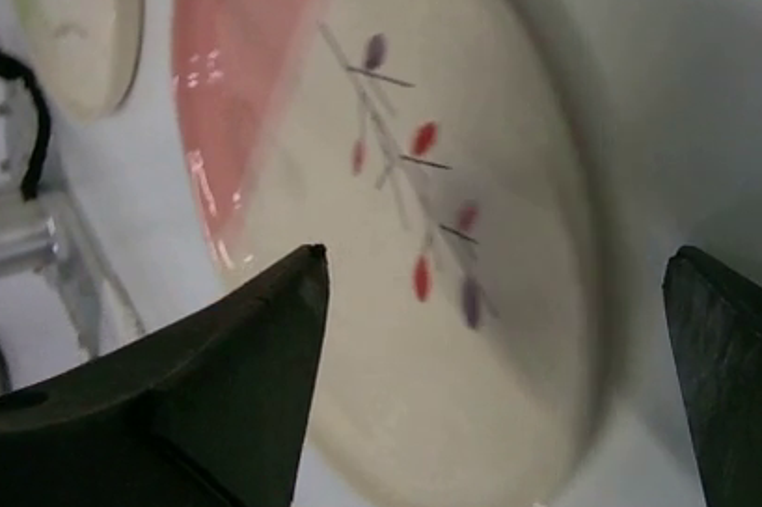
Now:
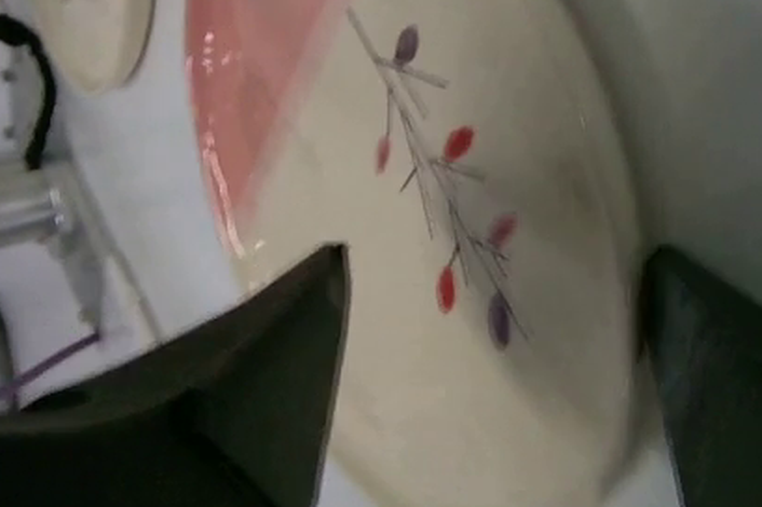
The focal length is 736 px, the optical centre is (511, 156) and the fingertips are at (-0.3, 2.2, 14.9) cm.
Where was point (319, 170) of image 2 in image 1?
[300, 177]
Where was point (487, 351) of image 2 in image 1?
[459, 333]
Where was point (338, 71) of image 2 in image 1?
[314, 82]
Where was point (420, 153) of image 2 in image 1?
[391, 152]
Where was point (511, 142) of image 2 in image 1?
[473, 135]
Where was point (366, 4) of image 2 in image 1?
[338, 18]
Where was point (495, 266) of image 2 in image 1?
[465, 251]
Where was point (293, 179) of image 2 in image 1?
[277, 189]
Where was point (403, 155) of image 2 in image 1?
[376, 155]
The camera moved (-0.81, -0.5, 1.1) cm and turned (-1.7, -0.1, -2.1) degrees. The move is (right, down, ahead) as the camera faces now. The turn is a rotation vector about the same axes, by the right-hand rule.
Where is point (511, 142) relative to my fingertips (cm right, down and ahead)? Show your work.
Same point in image 1: (473, 135)
Lens distortion: small
Corrected for the turn = (473, 135) rotated by (1.7, 0.1, 2.1) degrees = (475, 112)
Parallax in x = 475 − 511 = -36 px
Pixels from centre = 475 − 511 = -36 px
Depth = (focal length × move right − pixels from centre × move ahead) / parallax = (736 × (-0.81) − (-36) × 1.1) / (-36) = (-596.16 − (-39.6)) / (-36) = -556.56 / (-36) = 15.5 cm
Right of the camera = (x − centre x) × depth / focal length = (511 − 511) × 15.5 / 736 = 0.0 cm
Down from the camera = (y − centre y) × depth / focal length = (142 − 156) × 15.5 / 736 = -0.3 cm
From the fingertips = (right, down, depth) − fingertips = (0.0, -0.3, 15.5) − (-0.3, 2.2, 14.9) = (0.3, -2.5, 0.6) cm
Between the fingers? no
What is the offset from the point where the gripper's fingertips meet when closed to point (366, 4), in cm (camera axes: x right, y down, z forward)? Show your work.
Same point in image 1: (338, 18)
Lens distortion: small
Corrected for the turn = (338, 18) rotated by (1.7, 0.1, 2.1) degrees = (344, -11)
Parallax in x = 344 − 366 = -22 px
Pixels from centre = 344 − 511 = -167 px
Depth = (focal length × move right − pixels from centre × move ahead) / parallax = (736 × (-0.81) − (-167) × 1.1) / (-22) = (-596.16 − (-183.7)) / (-22) = -412.46 / (-22) = 18.7 cm
Right of the camera = (x − centre x) × depth / focal length = (366 − 511) × 18.7 / 736 = -3.7 cm
Down from the camera = (y − centre y) × depth / focal length = (4 − 156) × 18.7 / 736 = -3.9 cm
From the fingertips = (right, down, depth) − fingertips = (-3.7, -3.9, 18.7) − (-0.3, 2.2, 14.9) = (-3.4, -6.1, 3.8) cm
Between the fingers? no
